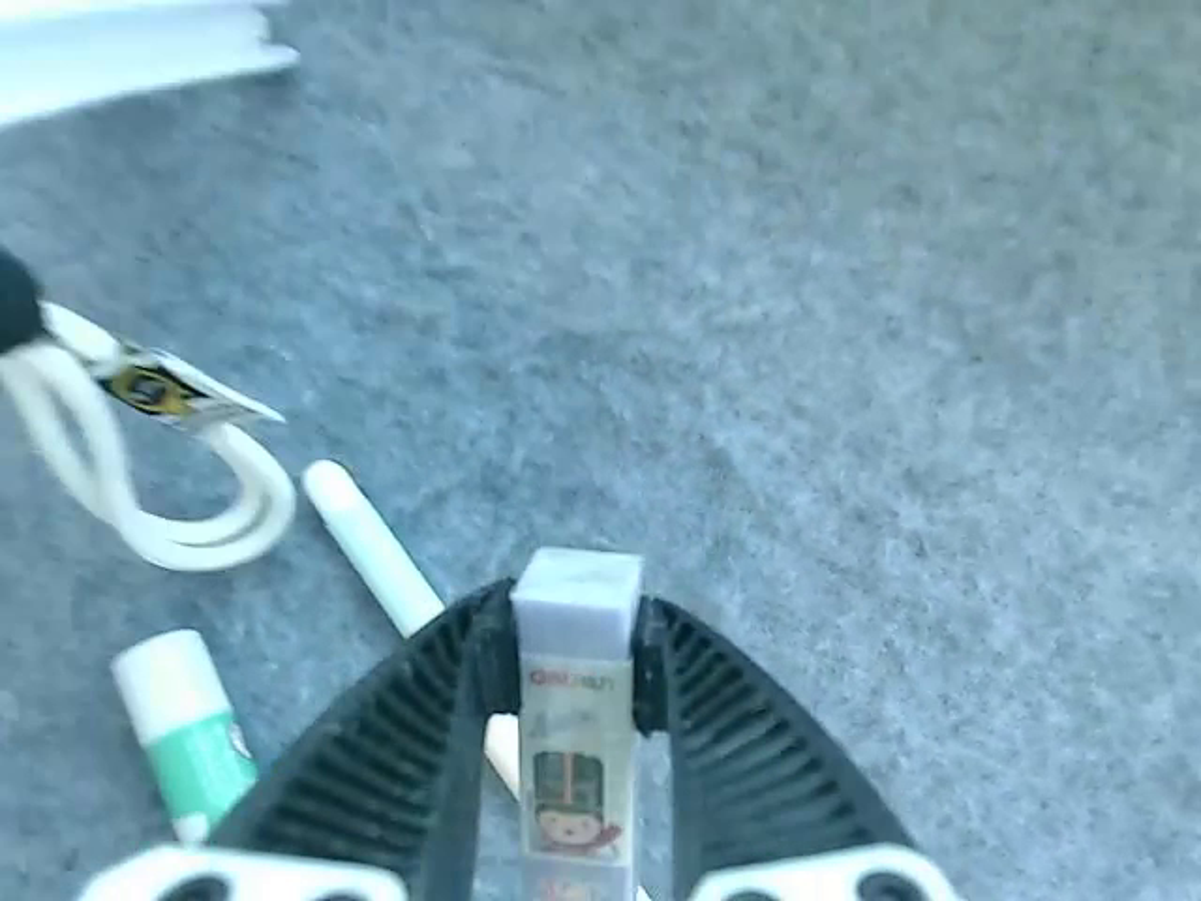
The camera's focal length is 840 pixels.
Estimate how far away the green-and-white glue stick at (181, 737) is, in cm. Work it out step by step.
Physical span ≈ 2.1 cm
Endpoints: (145, 752), (232, 717)
Apparent span = √((232 - 145)² + (752 - 717)²) = 94 px
Distance from the camera = focal length · physical span / apparent span = 840 · 2.1 / 94 = 18.8 cm
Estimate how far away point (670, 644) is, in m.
0.12
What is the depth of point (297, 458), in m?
0.22
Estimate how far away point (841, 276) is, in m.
0.23
